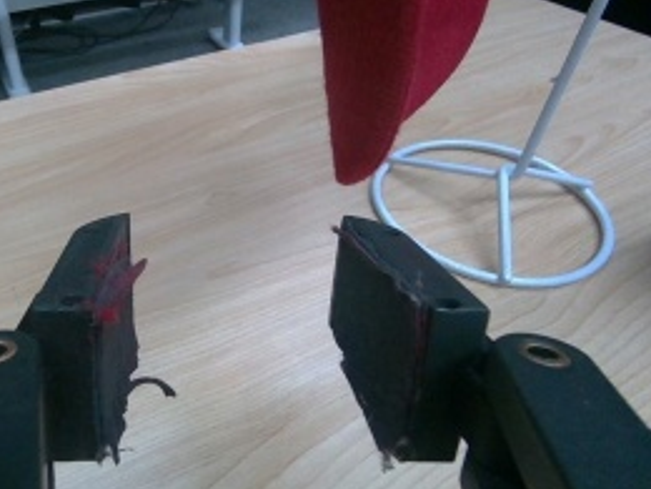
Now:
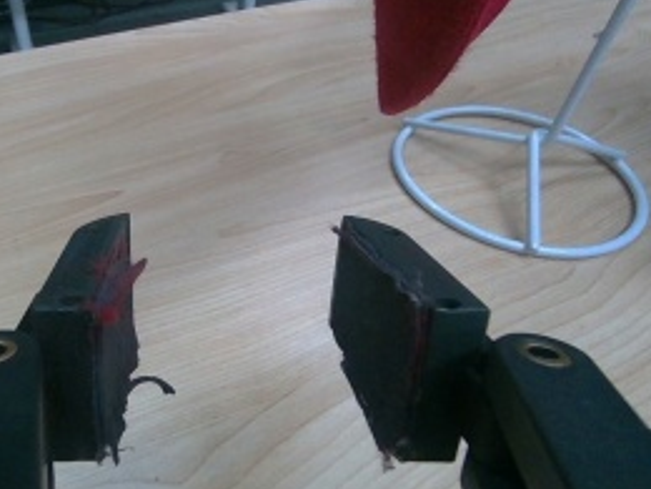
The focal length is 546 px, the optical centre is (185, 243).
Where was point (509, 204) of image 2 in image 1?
[483, 236]
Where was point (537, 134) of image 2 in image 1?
[505, 168]
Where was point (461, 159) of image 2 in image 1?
[437, 192]
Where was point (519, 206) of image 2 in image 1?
[492, 238]
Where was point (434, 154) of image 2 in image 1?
[411, 188]
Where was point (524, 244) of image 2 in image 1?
[497, 275]
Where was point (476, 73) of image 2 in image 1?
[450, 106]
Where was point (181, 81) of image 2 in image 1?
[168, 123]
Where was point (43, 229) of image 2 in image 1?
[40, 276]
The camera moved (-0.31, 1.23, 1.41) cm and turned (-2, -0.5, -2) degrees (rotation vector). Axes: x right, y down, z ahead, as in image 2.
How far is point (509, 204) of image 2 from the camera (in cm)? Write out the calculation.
In image 1: (483, 236)
Lens distortion: small
Without the rotation = (483, 236) rotated by (2, 0.5, 2) degrees = (490, 227)
Parallax in y = 227 - 204 = 23 px
Pixels from centre = 227 - 243 = -16 px
Depth = (focal length × move down - pixels from centre × move ahead) / parallax = (546 × 1.23 - (-16) × 1.41) / 23 = (671.58 - (-22.56)) / 23 = 694.14 / 23 = 30.2 cm
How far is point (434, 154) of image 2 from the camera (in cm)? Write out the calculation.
In image 1: (411, 188)
Lens distortion: small
Without the rotation = (411, 188) rotated by (2, 0.5, 2) degrees = (420, 177)
Parallax in y = 177 - 154 = 23 px
Pixels from centre = 177 - 243 = -66 px
Depth = (focal length × move down - pixels from centre × move ahead) / parallax = (546 × 1.23 - (-66) × 1.41) / 23 = (671.58 - (-93.06)) / 23 = 764.64 / 23 = 33.2 cm
